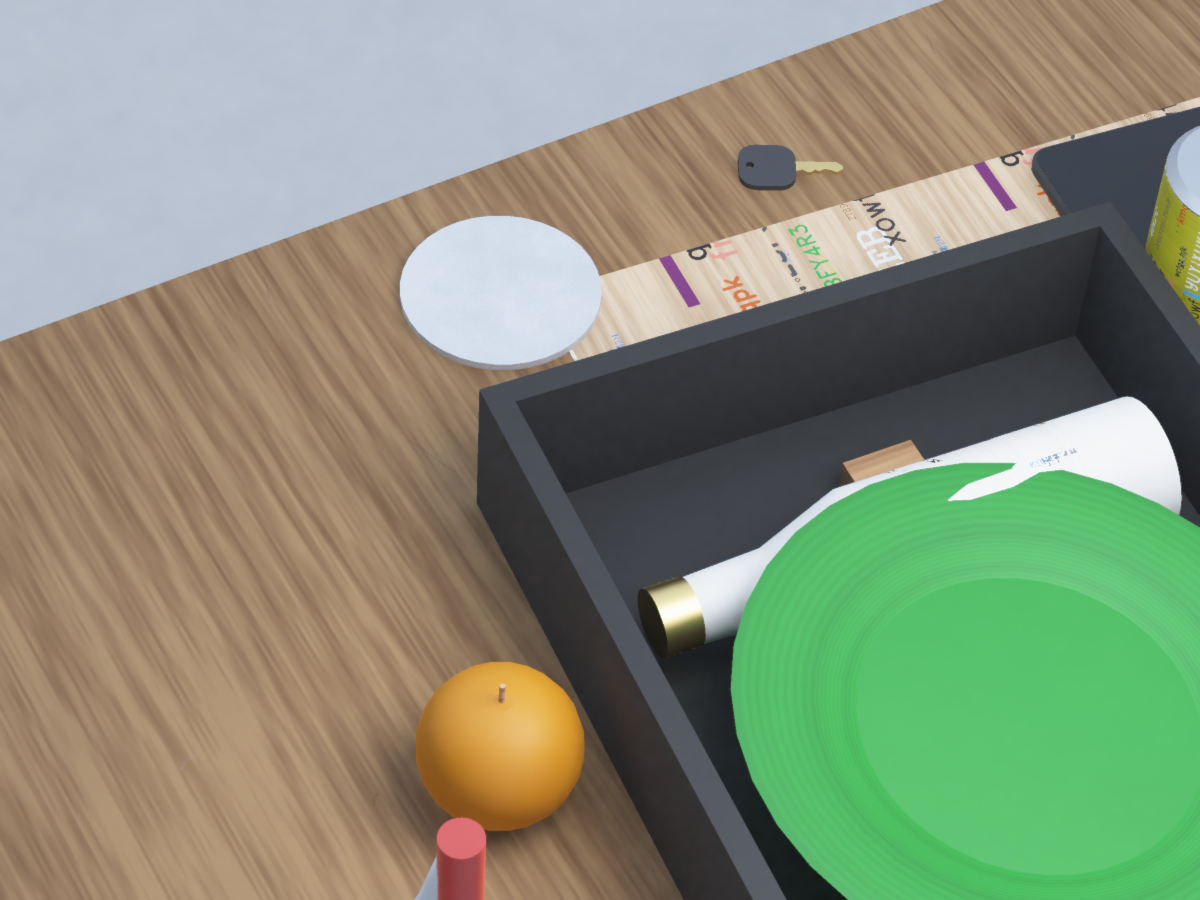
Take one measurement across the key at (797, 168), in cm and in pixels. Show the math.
Physical size ≈ 4.9 cm
Endpoints: (738, 168), (842, 168)
Size in pixels = 842 − 738 = 104 px
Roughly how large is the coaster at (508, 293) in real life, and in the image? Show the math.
Physical size ≈ 9.1 cm
Endpoints: (400, 293), (600, 293)
Size in pixels = 600 − 400 = 200 px
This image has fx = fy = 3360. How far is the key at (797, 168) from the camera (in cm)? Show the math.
Depth = focal length × physical size ÷ size in pixels = 3360 × 4.9 ÷ 104 = 158.3 cm
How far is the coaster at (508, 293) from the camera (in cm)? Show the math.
Depth = focal length × physical size ÷ size in pixels = 3360 × 9.1 ÷ 200 = 152.9 cm
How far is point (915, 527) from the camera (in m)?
1.376
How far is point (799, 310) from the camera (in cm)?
143.2
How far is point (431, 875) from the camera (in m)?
0.864
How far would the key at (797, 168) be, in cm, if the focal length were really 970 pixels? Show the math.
Depth = focal length × physical size ÷ size in pixels = 970 × 4.9 ÷ 104 = 45.7 cm
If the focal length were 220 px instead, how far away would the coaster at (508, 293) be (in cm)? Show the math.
Depth = focal length × physical size ÷ size in pixels = 220 × 9.1 ÷ 200 = 10.0 cm
